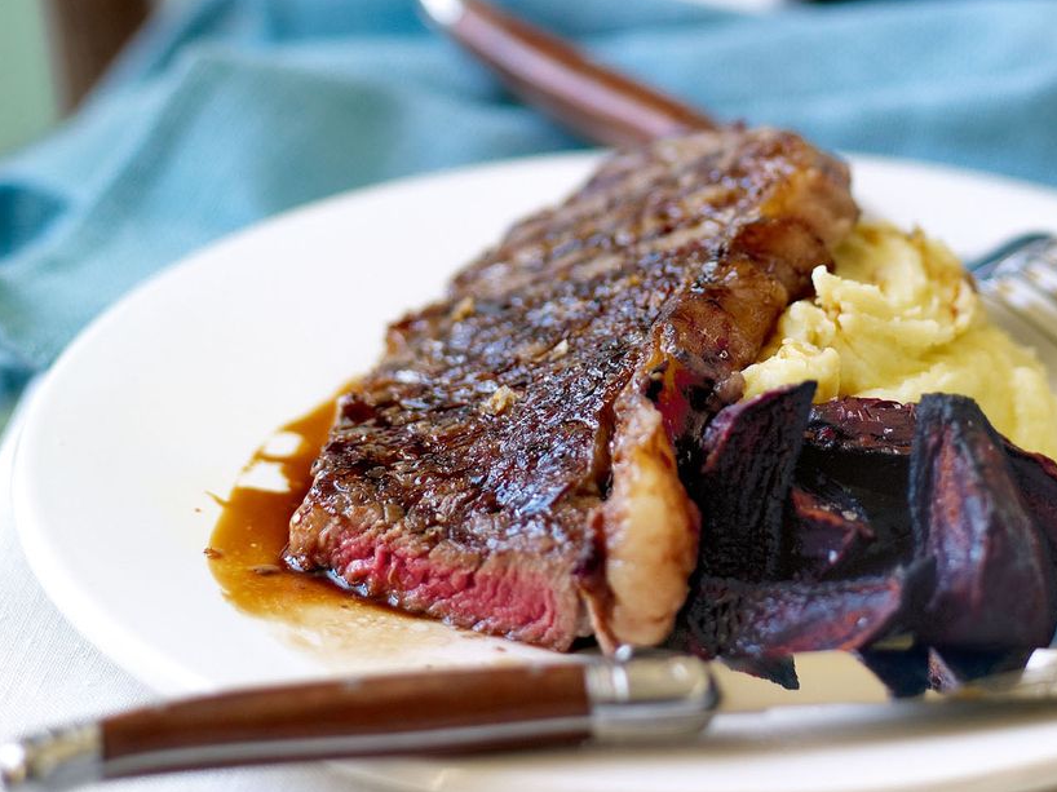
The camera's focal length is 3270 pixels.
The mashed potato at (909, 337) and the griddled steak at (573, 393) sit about 2.9 inches from each other.
